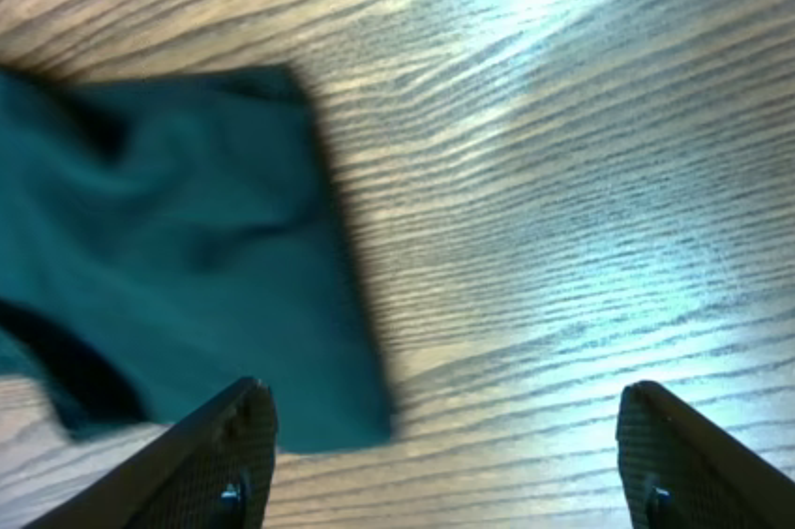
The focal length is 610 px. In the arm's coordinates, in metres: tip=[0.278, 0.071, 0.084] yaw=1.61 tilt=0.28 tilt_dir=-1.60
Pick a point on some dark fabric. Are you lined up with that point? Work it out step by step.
Dark fabric: pixel (98, 239)
Spot straight below the gripper: (536, 185)
Offset right in the image ≈ -0.165 m
Offset up in the image ≈ -0.041 m
Image right, in the arm's axes = (cos(yaw), sin(yaw)) = (cos(1.61), sin(1.61)) = (-0.039, 0.999)
Image up, in the arm's axes = (-sin(yaw), cos(yaw)) = (-0.999, -0.039)
Move = offset right * image right + offset up * image up = -0.165 * (-0.039, 0.999) + (-0.041) * (-0.999, -0.039) = (0.047, -0.163) m
Goal = tip + move = (0.278, 0.071) + (0.047, -0.163) = (0.325, -0.092) m
Length of the move = sqrt(0.047^2 + (-0.163)^2) = 0.170 m
Lined up (within 0.02 m)? 0.170 >= 0.02, so no
